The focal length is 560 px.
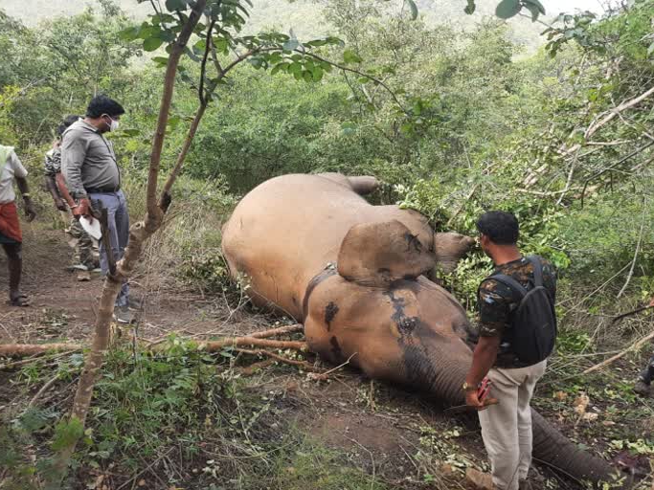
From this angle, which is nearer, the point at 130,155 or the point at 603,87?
the point at 603,87

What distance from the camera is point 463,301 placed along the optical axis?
16.2 feet

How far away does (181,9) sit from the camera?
66.6 inches

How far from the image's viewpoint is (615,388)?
4.47 meters

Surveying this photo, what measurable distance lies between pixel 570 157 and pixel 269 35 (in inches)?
165

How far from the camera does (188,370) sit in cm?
309

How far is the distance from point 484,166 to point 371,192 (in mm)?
1489

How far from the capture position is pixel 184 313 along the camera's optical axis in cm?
502

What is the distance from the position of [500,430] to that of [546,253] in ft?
7.25

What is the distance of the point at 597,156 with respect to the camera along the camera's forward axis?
17.7 feet

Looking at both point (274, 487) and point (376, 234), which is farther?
point (376, 234)

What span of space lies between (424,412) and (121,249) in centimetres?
271

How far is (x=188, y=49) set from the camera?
6.09 ft

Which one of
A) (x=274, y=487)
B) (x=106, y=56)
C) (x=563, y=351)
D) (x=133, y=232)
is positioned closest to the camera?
(x=133, y=232)

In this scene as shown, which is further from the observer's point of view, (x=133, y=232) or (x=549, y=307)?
(x=549, y=307)

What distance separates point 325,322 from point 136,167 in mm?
5706

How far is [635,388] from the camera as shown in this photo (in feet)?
14.4

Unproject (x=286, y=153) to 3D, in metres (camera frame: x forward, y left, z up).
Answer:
(8.46, 0.61, 1.37)

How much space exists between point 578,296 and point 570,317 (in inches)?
11.8

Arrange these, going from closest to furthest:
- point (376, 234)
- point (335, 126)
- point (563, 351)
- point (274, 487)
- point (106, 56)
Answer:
point (274, 487) → point (376, 234) → point (563, 351) → point (335, 126) → point (106, 56)

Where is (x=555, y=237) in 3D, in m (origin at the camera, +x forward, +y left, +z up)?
(4.86, -1.95, 0.06)

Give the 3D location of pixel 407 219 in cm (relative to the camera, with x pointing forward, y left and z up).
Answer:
(514, -73, 23)

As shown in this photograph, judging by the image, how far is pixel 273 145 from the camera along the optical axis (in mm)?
8288
